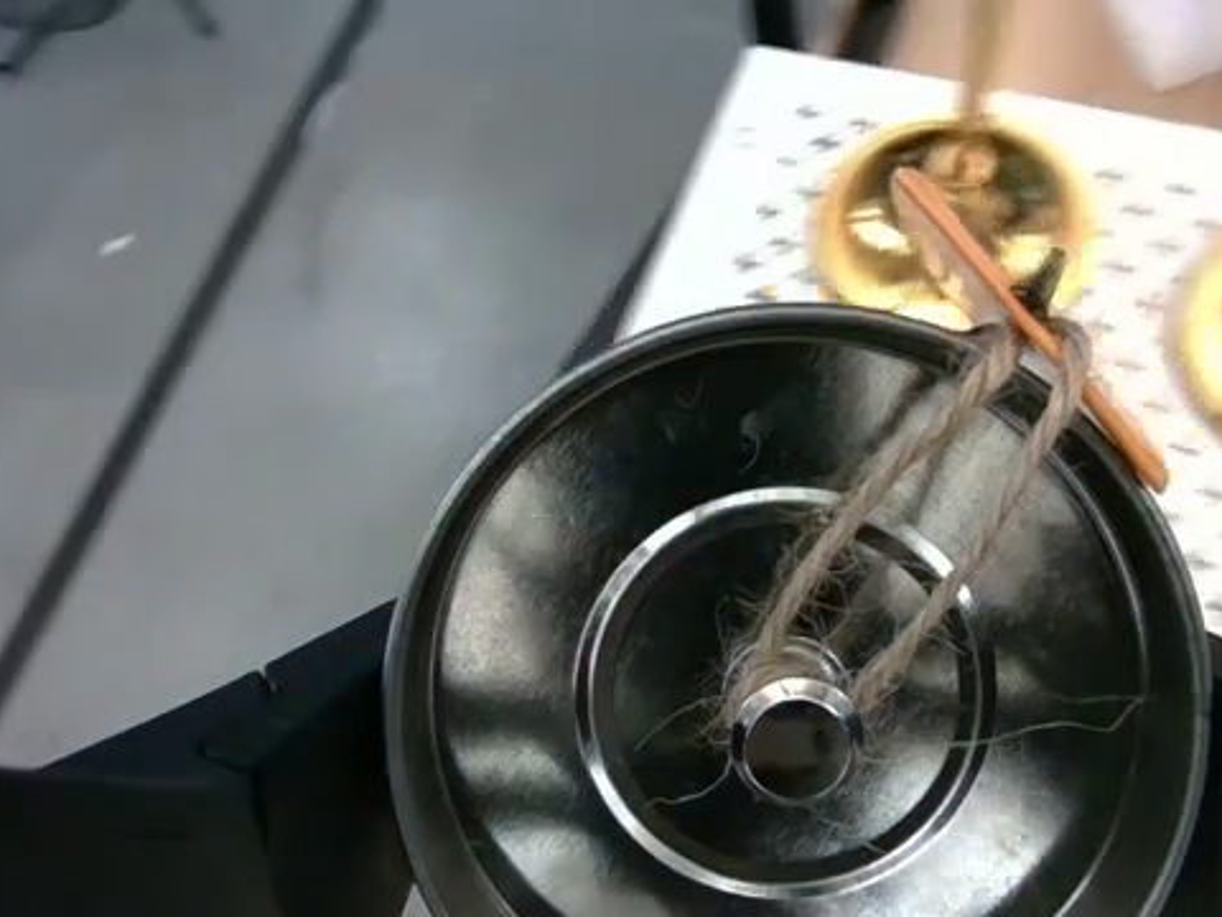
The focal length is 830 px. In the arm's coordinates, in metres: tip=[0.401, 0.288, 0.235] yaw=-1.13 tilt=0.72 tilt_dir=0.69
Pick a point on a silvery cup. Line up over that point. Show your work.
Silvery cup: pixel (803, 612)
Where the gripper would land: (758, 610)
Gap right in the picture ~ 0.008 m
Gap up in the picture ~ -0.005 m
Picture right, in the arm's axes = (cos(yaw), sin(yaw)) = (cos(-1.13), sin(-1.13)) = (0.427, -0.904)
Picture up, in the arm's axes = (-sin(yaw), cos(yaw)) = (0.904, 0.427)
Move = gap right * picture right + gap up * picture up = 0.008 * (0.427, -0.904) + (-0.005) * (0.904, 0.427) = (-0.001, -0.009) m
Goal = tip + move = (0.401, 0.288) + (-0.001, -0.009) = (0.400, 0.279) m
Length of the move = sqrt((-0.001)**2 + (-0.009)**2) = 0.009 m
Already lined up (within 0.02 m)? 0.009 < 0.02, so yes
